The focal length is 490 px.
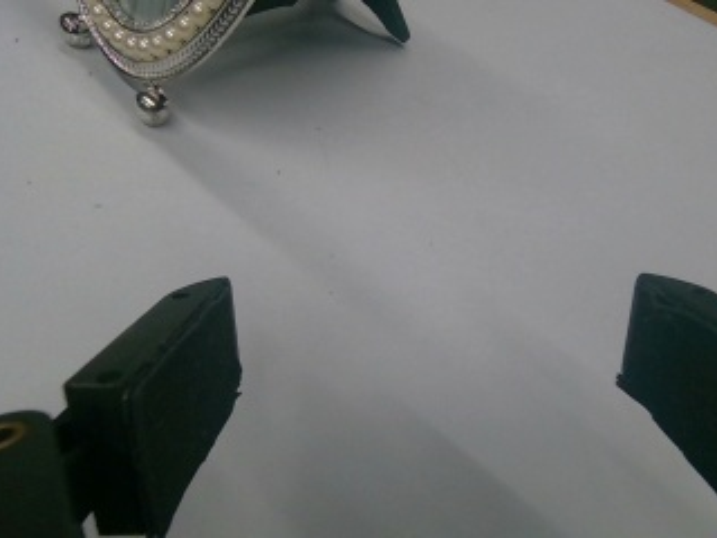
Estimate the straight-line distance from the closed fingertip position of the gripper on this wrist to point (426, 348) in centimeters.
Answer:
3.4

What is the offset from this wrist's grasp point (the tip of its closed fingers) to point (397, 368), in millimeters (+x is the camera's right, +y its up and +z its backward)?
(-5, -21, -24)

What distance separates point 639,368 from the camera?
8.6 cm

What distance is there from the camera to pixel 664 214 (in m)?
0.197

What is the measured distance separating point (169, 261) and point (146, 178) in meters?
0.036

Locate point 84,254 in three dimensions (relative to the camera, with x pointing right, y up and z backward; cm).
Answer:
(-7.7, 0.4, -14.2)

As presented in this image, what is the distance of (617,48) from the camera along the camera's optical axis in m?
0.282

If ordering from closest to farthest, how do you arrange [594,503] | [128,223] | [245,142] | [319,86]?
[594,503], [128,223], [245,142], [319,86]

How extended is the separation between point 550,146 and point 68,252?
0.187m

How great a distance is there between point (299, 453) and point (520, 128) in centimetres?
17.0

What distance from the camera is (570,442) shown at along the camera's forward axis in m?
0.130

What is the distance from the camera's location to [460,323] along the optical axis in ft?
0.485

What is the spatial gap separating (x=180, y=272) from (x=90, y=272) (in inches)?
0.92

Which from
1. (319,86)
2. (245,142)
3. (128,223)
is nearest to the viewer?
(128,223)

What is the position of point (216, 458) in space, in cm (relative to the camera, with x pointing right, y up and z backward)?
(-3.3, -4.4, -11.5)

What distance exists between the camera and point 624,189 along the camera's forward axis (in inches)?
7.96

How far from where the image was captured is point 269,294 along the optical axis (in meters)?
0.144

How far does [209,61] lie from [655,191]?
0.199 m

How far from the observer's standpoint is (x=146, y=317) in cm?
8.0

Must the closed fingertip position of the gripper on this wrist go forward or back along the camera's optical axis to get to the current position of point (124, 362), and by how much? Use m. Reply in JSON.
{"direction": "back", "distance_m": 0.045}

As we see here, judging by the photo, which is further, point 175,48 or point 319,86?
point 319,86

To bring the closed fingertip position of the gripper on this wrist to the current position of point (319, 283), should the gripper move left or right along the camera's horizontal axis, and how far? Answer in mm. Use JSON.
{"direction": "left", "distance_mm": 28}

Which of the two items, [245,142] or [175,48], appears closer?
[175,48]

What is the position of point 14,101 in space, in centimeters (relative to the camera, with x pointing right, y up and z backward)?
(-11.8, 5.8, -17.5)

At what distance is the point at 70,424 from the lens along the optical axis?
6.2 cm

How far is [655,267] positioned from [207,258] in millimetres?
160

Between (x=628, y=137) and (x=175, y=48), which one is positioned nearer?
(x=175, y=48)
